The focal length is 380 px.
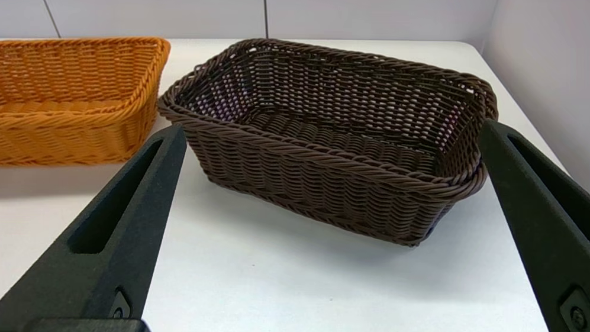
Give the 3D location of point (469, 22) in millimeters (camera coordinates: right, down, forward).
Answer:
(280, -231, 600)

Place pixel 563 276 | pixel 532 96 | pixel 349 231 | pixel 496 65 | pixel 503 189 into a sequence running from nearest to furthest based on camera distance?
1. pixel 563 276
2. pixel 503 189
3. pixel 349 231
4. pixel 532 96
5. pixel 496 65

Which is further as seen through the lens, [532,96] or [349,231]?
[532,96]

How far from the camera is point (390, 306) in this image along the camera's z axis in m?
0.27

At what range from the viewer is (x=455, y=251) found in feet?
1.01

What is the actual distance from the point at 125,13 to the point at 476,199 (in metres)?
0.59

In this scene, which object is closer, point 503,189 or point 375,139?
point 503,189

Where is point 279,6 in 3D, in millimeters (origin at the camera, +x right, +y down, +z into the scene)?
(-25, -255, 598)

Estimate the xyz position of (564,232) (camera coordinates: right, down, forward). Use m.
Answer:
(0.057, 0.014, 0.081)

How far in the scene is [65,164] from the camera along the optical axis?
39.1 centimetres

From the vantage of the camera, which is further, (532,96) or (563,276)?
(532,96)

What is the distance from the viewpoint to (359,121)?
41.3 centimetres

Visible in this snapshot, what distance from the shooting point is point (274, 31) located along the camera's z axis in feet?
2.06

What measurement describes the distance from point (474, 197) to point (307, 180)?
0.546 ft

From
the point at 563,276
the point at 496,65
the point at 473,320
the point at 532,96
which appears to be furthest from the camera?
the point at 496,65

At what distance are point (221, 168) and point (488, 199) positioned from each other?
243 mm

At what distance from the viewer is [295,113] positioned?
0.45m

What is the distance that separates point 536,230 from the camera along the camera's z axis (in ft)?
0.30

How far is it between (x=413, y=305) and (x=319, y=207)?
0.326 feet

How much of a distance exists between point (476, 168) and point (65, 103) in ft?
1.59

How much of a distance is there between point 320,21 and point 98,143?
1.308 ft

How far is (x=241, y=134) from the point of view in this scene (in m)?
0.29

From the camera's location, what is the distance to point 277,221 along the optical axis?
335mm
